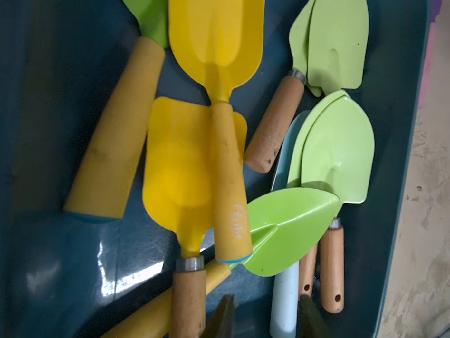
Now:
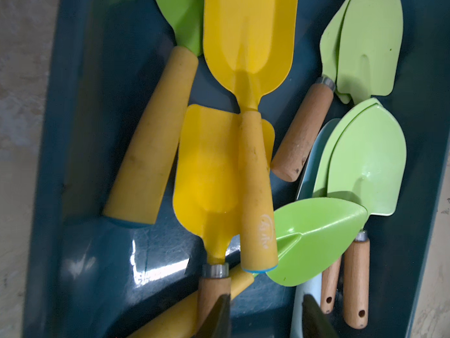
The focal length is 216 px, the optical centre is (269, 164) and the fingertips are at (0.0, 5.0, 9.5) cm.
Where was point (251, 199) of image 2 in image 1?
[224, 190]
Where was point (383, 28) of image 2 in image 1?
[350, 23]
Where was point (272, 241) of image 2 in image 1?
[246, 231]
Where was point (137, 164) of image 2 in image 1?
[100, 157]
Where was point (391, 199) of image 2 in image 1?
[362, 187]
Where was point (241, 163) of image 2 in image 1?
[213, 155]
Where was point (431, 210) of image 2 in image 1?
[397, 196]
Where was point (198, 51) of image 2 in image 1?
[164, 43]
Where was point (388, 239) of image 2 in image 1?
[360, 225]
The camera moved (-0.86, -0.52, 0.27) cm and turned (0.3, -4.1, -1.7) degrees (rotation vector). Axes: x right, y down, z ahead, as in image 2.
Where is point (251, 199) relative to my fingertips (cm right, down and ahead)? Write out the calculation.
In image 1: (224, 190)
Lens distortion: small
Corrected for the turn = (224, 190) rotated by (-0.3, 4.1, 1.7) degrees = (239, 190)
Shift in x = 239 - 251 = -12 px
Pixels from centre = 239 - 269 = -30 px
Depth = (focal length * move right - pixels from centre * move ahead) / shift = (216 * (-0.86) - (-30) * 0.27) / (-12) = (-185.76 - (-8.1)) / (-12) = -177.66 / (-12) = 14.8 cm
Right of the camera ≈ -1.2 cm
Down from the camera ≈ 2.2 cm
From the fingertips = (right, down, depth) - fingertips = (-1.2, 2.2, 14.8) - (0.0, 5.0, 9.5) = (-1.2, -2.8, 5.3) cm
If I closed now, would that point be between the fingertips? no
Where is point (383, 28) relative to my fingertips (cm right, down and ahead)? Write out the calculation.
In image 1: (350, 23)
Lens distortion: small
Corrected for the turn = (350, 23) rotated by (-0.3, 4.1, 1.7) degrees = (372, 23)
Shift in x = 372 - 383 = -11 px
Pixels from centre = 372 - 269 = 103 px
Depth = (focal length * move right - pixels from centre * move ahead) / shift = (216 * (-0.86) - 103 * 0.27) / (-11) = (-185.76 - 27.81) / (-11) = -213.57 / (-11) = 19.4 cm
Right of the camera ≈ 10.2 cm
Down from the camera ≈ -11.4 cm
From the fingertips = (right, down, depth) - fingertips = (10.2, -11.4, 19.4) - (0.0, 5.0, 9.5) = (10.2, -16.4, 9.9) cm
If I closed now, would that point be between the fingertips? no
